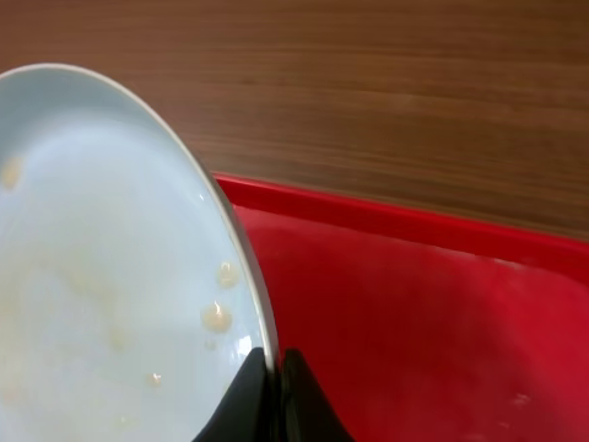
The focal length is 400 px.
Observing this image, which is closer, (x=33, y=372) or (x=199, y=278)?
(x=199, y=278)

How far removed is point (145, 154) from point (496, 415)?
0.192 m

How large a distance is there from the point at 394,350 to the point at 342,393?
0.035 metres

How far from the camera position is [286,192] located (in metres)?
0.230

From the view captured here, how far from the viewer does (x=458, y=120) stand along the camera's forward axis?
0.762 ft

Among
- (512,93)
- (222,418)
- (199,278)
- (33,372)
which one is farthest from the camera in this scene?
(512,93)

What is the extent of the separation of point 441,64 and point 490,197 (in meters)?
0.087

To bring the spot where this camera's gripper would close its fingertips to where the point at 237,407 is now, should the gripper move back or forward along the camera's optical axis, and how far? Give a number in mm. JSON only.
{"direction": "back", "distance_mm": 31}

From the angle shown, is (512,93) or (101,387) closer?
(101,387)

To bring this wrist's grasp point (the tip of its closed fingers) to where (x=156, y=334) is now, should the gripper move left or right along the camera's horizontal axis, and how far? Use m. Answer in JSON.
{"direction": "left", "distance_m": 0.034}

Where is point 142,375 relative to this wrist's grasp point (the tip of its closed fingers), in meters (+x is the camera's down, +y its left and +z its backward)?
(0.010, 0.039, -0.017)

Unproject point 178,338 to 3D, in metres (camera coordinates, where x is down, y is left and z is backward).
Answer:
(0.032, 0.031, -0.106)

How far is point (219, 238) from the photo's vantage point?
0.101 m

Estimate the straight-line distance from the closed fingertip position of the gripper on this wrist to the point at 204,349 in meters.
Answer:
0.020

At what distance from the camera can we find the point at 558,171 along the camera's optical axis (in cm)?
21.3

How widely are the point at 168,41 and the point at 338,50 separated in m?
0.134

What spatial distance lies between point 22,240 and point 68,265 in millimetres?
27

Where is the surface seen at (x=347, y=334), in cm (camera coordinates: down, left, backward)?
(6.0, -2.8, -21.4)

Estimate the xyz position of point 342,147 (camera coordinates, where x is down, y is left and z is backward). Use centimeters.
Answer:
(-4.5, -2.9, -24.5)

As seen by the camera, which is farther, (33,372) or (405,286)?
(405,286)

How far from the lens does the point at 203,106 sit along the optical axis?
278 millimetres

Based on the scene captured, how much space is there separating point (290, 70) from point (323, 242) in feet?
0.400

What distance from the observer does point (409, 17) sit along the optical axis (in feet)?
0.843

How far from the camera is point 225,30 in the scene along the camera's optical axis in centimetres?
29.1

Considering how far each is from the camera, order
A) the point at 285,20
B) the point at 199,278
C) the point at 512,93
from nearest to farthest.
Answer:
the point at 199,278
the point at 512,93
the point at 285,20

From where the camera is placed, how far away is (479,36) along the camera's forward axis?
0.242m

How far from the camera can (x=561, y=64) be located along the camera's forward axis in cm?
22.6
